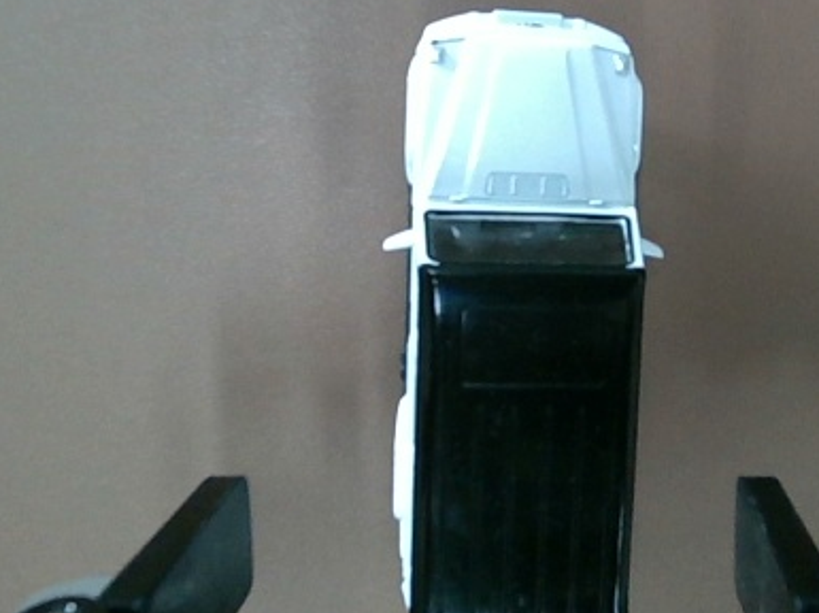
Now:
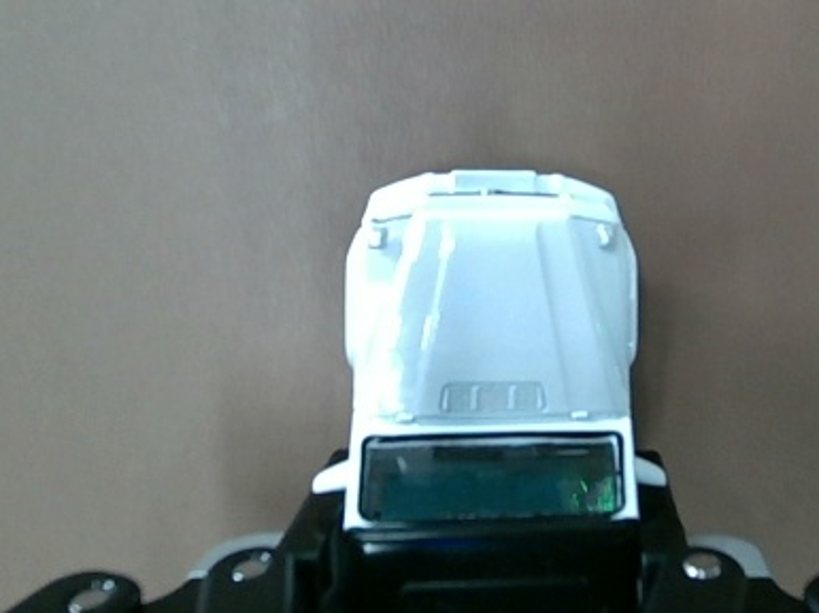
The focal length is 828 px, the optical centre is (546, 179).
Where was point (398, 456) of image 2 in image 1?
moved
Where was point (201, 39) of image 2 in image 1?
[366, 314]
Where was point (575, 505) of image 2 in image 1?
moved
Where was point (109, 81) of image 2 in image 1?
[290, 348]
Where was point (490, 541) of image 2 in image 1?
moved
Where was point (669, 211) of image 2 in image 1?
[730, 450]
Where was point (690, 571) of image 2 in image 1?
on the gripper
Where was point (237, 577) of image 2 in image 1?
on the gripper
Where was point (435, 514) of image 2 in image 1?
moved
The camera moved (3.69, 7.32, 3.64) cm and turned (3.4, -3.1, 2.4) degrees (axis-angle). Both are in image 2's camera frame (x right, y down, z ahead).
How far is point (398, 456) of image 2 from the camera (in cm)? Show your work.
Match in image 1: it moved, so can't triangulate
Estimated depth ≈ 12.5 cm
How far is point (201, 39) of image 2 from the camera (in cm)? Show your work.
Match in image 1: (366, 314)
Lens distortion: small
Corrected for the turn = (366, 314) rotated by (-3.4, 3.1, -2.4) degrees = (417, 370)
Shift in y = 370 - 39 = 331 px
Pixels from centre = 370 - 179 = 191 px
Depth = (focal length × move down - pixels from centre × move ahead) / shift = (828 × 7.32 - 191 × 3.64) / 331 = (6060.96 - 695.24) / 331 = 5365.72 / 331 = 16.2 cm
